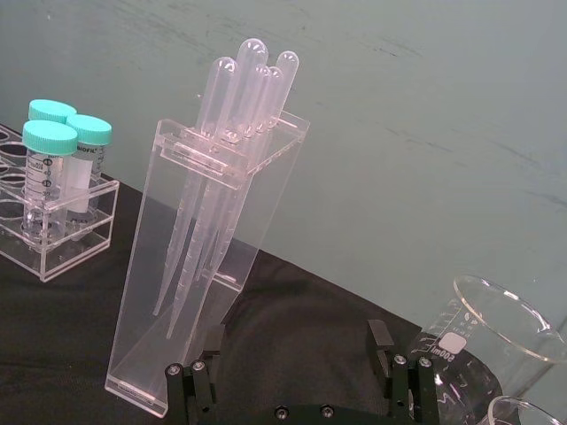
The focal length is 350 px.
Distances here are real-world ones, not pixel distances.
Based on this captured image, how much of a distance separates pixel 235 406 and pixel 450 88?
61.7cm

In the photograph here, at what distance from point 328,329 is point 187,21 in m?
0.672

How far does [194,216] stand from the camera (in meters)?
0.172

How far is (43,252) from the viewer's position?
0.273 meters

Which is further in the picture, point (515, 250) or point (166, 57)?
point (166, 57)

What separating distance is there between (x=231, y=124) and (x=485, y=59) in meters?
0.604

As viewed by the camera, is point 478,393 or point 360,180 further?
point 360,180

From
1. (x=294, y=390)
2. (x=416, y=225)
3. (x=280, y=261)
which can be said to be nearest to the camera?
(x=294, y=390)

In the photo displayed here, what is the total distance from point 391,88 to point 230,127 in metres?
0.563

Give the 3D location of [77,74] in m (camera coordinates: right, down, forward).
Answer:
(-0.487, -0.331, 0.823)

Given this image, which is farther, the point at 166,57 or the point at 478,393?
the point at 166,57

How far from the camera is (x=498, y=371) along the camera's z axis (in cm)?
30.0

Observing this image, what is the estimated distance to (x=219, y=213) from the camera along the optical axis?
171 mm

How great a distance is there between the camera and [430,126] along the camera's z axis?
2.144 feet

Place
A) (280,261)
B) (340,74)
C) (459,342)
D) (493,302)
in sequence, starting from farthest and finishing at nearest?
(340,74), (280,261), (459,342), (493,302)

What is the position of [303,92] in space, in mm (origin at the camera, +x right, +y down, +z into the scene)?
(43, -244, 701)

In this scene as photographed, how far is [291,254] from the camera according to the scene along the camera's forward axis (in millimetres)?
862

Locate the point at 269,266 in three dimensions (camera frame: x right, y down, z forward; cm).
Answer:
(-1.5, 6.3, 41.9)

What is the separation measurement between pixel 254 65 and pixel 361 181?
595mm

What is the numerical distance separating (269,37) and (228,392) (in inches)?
25.09

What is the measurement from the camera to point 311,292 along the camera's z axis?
403 millimetres

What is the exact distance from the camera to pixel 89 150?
284 millimetres

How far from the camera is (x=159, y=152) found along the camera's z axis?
0.519ft
